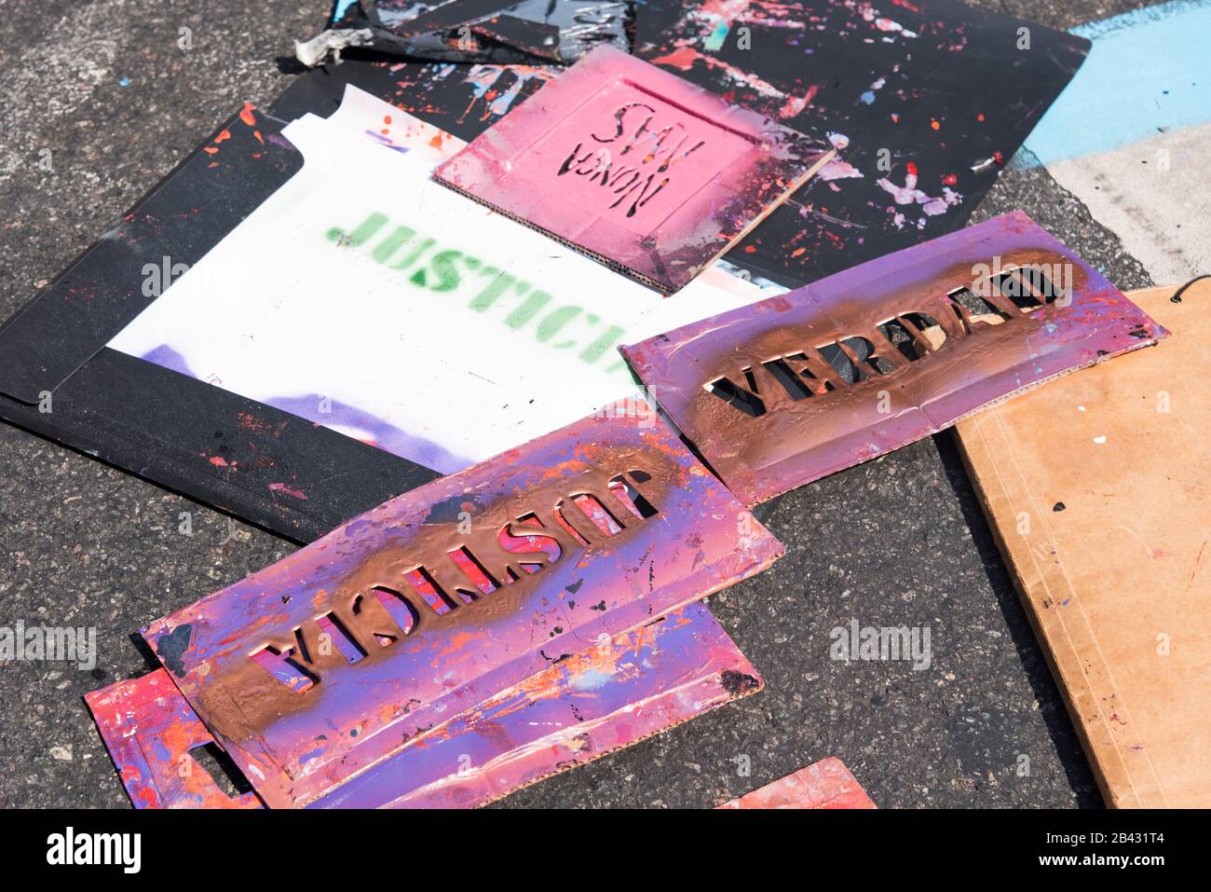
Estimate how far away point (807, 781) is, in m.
2.391
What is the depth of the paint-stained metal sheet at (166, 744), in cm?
236.7
